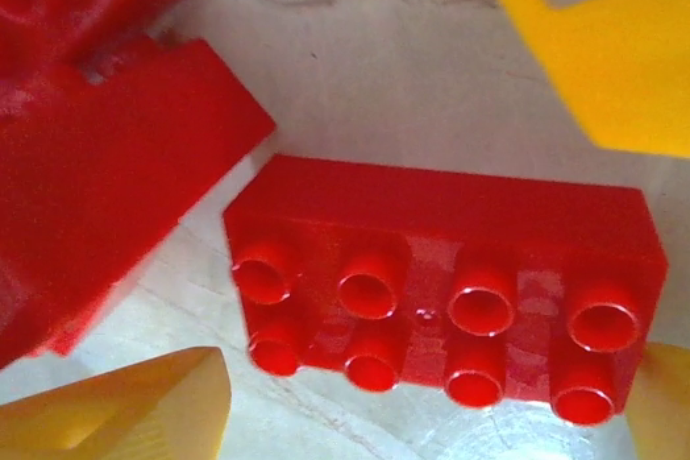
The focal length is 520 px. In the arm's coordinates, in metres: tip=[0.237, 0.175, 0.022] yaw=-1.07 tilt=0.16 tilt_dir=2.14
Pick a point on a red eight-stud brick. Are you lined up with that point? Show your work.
Red eight-stud brick: pixel (441, 301)
Where the gripper would land: (423, 372)
Gap right in the picture: about 0.004 m
Gap up in the picture: about 0.022 m
Picture right, in the arm's axes = (cos(yaw), sin(yaw)) = (cos(-1.07), sin(-1.07)) = (0.480, -0.877)
Picture up, in the arm's axes = (-sin(yaw), cos(yaw)) = (0.877, 0.480)
Move = gap right * picture right + gap up * picture up = 0.004 * (0.480, -0.877) + 0.022 * (0.877, 0.480) = (0.021, 0.007) m
New position = tip + move = (0.237, 0.175) + (0.021, 0.007) = (0.258, 0.182) m
Distance to move = sqrt(0.021^2 + 0.007^2) = 0.022 m
Lined up (within 0.02 m)? 0.022 >= 0.02, so no
